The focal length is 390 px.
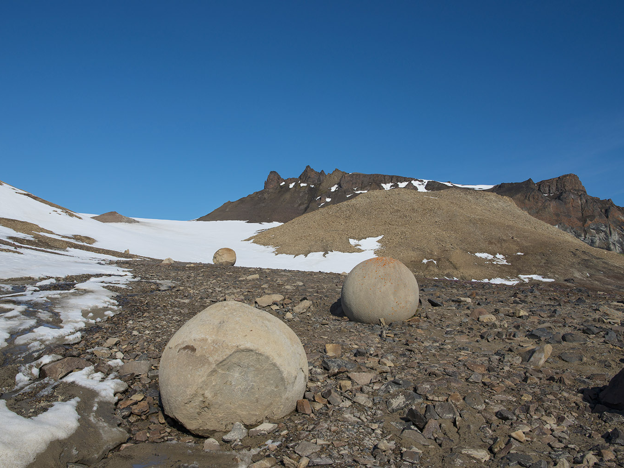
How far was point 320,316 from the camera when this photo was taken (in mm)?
11330

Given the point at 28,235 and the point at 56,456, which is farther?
the point at 28,235

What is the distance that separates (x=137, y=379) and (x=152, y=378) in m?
0.25

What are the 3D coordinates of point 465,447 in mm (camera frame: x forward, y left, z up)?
(5045, -1987, -2770)

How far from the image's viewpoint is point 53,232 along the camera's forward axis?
3475cm

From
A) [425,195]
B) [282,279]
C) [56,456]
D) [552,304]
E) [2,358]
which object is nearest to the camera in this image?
[56,456]

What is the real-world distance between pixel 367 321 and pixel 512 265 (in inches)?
1047

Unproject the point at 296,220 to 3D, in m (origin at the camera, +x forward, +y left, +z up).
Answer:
(48.86, 1.94, 1.64)

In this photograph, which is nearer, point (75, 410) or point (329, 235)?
point (75, 410)

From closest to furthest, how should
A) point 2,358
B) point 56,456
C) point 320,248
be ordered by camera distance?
point 56,456 → point 2,358 → point 320,248

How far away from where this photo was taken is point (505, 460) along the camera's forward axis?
4.78 meters

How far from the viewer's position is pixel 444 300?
45.4ft

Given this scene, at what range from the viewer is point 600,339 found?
950 centimetres

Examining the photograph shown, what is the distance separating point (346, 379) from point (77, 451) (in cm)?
414

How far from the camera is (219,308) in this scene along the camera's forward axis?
19.1 feet

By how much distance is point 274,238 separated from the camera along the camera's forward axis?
4437 cm

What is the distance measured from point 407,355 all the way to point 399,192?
139ft

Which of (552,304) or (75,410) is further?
(552,304)

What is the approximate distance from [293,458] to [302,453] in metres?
0.12

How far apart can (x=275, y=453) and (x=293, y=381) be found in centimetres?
99

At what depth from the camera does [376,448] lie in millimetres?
4999

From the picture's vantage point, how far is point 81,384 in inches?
247

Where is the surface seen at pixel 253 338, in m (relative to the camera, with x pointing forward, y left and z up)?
(5.38, 0.82, -1.45)
